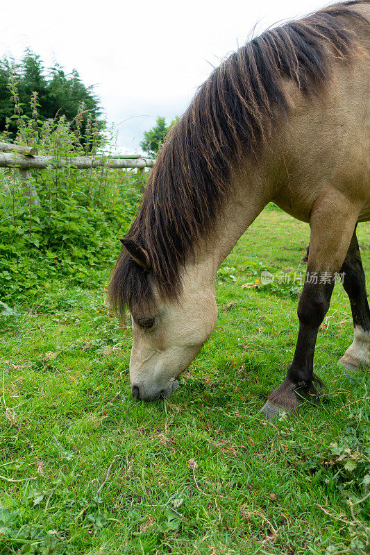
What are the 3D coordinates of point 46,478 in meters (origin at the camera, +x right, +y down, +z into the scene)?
(-0.69, 1.00, 1.68)

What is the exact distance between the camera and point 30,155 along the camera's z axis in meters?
4.54

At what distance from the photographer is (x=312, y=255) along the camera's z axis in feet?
6.90

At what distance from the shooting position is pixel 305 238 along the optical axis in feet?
29.3

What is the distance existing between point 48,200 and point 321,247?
3934 millimetres

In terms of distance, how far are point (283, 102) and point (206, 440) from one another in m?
2.01

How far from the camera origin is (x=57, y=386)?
2.45 metres

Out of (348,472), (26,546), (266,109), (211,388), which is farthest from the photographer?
(211,388)

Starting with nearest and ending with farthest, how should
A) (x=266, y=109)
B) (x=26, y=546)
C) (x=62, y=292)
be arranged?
1. (x=26, y=546)
2. (x=266, y=109)
3. (x=62, y=292)

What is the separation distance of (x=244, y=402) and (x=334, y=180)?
156 cm

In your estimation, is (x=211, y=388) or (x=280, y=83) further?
(x=211, y=388)

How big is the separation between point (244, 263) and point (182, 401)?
4337 millimetres

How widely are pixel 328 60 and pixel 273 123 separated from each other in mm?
496

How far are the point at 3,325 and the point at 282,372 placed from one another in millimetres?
2691

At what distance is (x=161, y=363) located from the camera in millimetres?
2195

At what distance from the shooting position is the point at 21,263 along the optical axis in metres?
4.22

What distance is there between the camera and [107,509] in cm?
154

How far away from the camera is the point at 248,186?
2.13 meters

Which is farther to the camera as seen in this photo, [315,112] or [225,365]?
[225,365]

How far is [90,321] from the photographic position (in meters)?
3.61

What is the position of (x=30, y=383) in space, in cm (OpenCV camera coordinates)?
(-113, 77, 248)

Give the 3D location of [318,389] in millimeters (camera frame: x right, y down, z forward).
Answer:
(905, 758, 2293)
